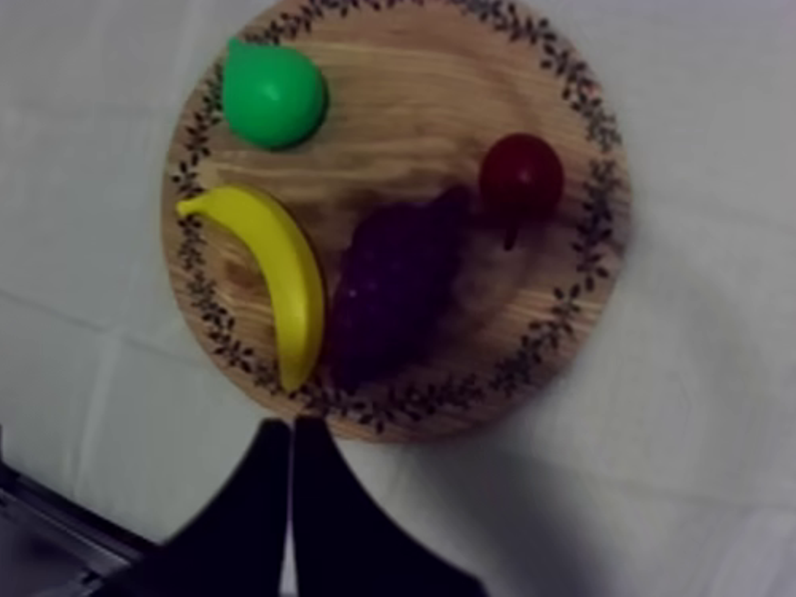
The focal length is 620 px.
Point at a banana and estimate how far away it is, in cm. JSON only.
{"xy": [268, 273], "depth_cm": 36.6}
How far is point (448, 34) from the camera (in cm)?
36.1
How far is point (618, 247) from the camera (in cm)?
32.3
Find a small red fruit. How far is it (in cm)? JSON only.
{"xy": [522, 171], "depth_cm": 31.1}
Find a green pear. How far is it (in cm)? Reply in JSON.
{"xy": [274, 93], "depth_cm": 35.1}
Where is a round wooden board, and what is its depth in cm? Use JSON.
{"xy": [398, 93], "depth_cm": 37.7}
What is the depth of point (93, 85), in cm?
45.8
